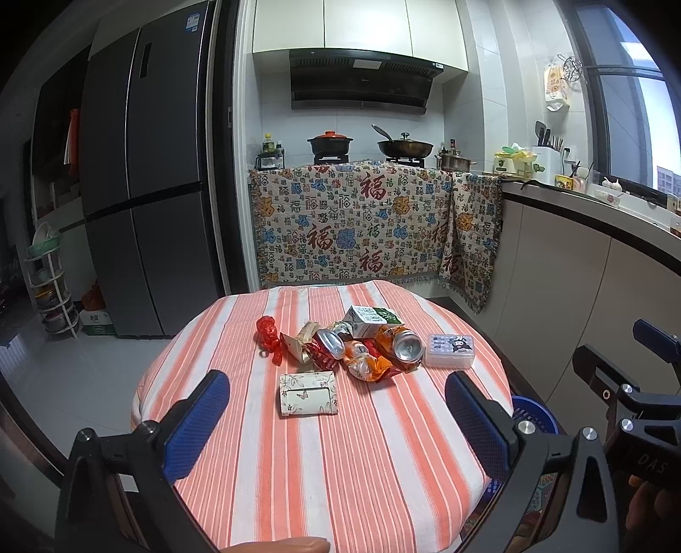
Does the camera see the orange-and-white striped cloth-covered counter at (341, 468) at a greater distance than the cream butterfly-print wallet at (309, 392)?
no
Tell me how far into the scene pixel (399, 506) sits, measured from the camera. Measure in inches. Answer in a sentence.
The camera is separated from pixel (399, 506) by 8.4 in.
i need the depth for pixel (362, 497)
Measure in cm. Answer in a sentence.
From the viewpoint of this photo, pixel (362, 497) is 22.9 cm away.
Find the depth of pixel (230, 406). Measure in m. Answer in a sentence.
Pixel (230, 406) is at a depth of 0.353 m.
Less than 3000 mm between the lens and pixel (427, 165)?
yes
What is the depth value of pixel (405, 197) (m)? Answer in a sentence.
From where the picture was taken, pixel (405, 197) is about 1.142 m away.
